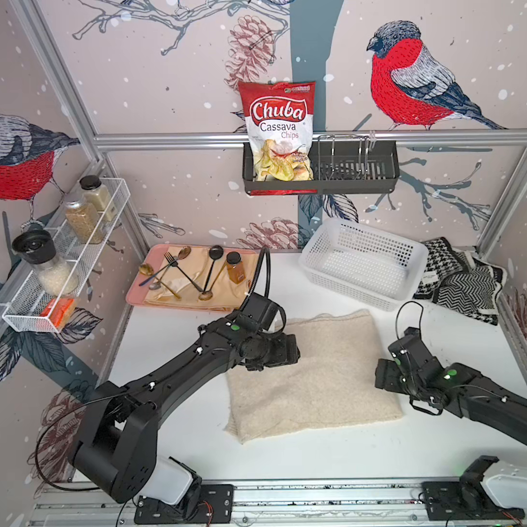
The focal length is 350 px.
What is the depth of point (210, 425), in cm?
85.3
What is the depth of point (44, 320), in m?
0.636
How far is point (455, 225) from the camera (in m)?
1.230
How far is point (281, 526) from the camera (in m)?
0.721
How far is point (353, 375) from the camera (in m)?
0.920
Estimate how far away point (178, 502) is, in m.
0.628
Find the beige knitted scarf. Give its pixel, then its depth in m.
(331, 382), 0.899 m
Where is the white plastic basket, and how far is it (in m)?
(362, 266), 1.189 m
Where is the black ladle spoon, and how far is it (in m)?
(216, 252), 1.211 m
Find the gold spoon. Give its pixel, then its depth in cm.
(146, 269), 116.3 cm
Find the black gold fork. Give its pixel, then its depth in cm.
(169, 259), 119.6 cm
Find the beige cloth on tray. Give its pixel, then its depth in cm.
(185, 277), 115.4 cm
